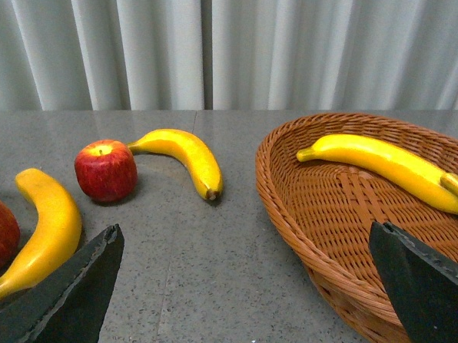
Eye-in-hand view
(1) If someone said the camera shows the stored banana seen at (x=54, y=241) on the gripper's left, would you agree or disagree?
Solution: Agree.
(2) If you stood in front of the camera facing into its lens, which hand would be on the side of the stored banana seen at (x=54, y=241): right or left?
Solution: Right.
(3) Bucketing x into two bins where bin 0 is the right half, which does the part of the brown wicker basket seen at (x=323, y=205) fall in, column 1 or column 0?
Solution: Column 0.
